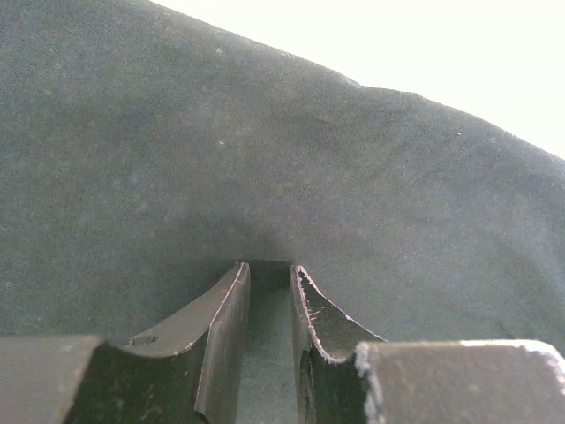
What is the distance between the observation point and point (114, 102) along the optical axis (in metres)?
0.123

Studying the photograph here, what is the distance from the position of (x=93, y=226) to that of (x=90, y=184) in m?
0.016

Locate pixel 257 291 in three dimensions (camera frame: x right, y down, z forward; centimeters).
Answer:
(-1.4, 3.4, 15.1)

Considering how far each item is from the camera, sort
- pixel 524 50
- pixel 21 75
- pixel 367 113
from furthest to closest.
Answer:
pixel 524 50 → pixel 367 113 → pixel 21 75

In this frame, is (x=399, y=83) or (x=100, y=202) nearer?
(x=100, y=202)

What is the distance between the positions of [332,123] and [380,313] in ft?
0.303

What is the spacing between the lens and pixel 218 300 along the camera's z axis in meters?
0.100

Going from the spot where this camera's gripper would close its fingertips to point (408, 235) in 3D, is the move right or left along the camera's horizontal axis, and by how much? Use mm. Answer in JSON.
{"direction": "right", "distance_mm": 65}

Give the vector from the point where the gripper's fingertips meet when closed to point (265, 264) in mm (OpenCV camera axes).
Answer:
(-2, -3, 0)

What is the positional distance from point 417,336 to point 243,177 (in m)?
0.117

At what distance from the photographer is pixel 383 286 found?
0.163 metres

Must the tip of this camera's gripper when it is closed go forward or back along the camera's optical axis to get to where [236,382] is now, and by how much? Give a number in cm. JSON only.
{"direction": "back", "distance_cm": 2.4}

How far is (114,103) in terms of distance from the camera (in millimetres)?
123

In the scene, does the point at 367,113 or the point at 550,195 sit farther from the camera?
the point at 550,195

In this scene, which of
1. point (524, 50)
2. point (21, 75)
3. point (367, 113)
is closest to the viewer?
point (21, 75)

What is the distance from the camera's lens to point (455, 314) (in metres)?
0.174

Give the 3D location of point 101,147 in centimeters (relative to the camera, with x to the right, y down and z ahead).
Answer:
(-6.8, -2.5, 12.5)

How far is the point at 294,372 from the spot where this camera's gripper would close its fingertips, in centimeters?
5.0

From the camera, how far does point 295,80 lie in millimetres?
139

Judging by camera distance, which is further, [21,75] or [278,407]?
[278,407]

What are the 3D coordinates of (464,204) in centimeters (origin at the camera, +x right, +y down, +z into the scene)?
(8.7, -0.5, 16.8)

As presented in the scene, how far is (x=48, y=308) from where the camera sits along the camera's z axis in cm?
12.7

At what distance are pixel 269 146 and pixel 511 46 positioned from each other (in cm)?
14.3

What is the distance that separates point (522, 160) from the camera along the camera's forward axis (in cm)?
17.1

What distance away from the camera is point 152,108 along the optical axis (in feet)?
0.418

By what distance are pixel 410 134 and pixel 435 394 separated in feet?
0.457

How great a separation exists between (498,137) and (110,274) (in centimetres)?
18.4
